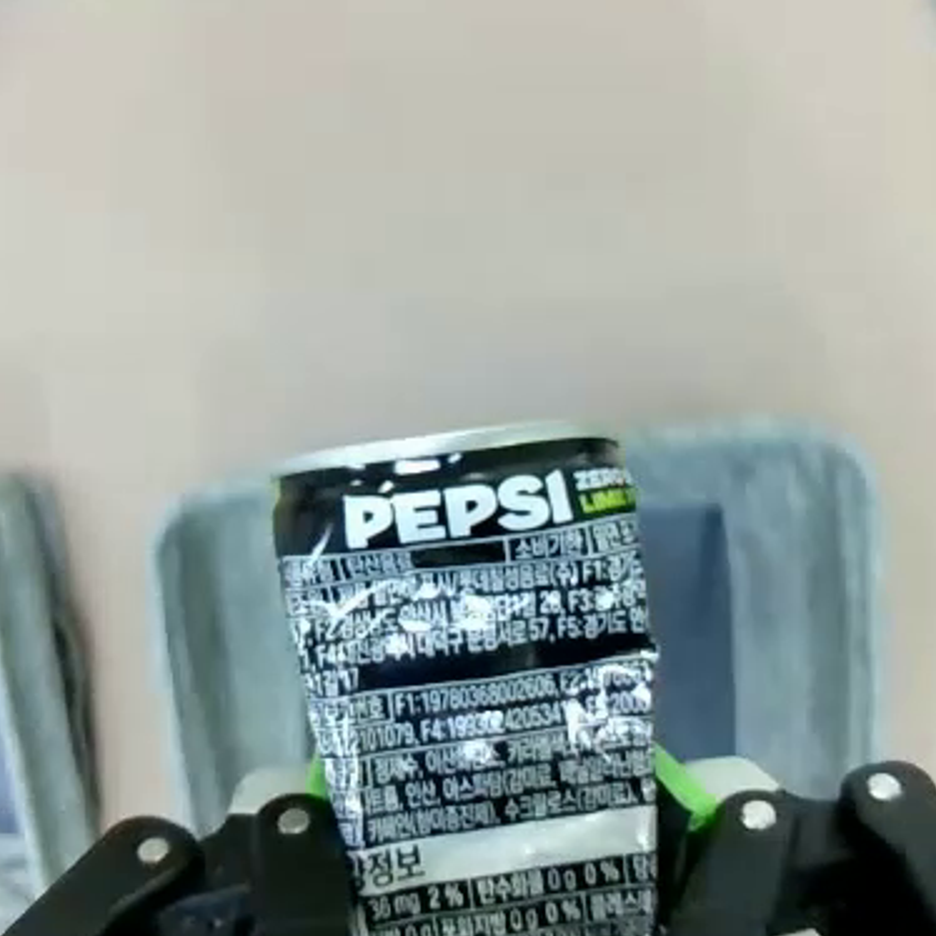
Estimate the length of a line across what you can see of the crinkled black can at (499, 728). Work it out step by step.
True span ≈ 4.1 cm
Opposite edges: (317, 752), (652, 709)
Span in the image = √((652 − 317)² + (752 − 709)²) = 338 px
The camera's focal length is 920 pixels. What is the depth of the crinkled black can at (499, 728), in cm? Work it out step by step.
Distance from the camera = focal length × true span / span in the image = 920 × 4.1 / 338 = 11.2 cm
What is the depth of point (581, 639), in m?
0.11
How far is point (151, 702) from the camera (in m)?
0.43
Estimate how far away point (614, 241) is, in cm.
40.9
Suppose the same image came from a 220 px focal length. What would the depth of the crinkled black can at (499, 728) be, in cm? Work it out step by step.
Distance from the camera = focal length × true span / span in the image = 220 × 4.1 / 338 = 2.7 cm
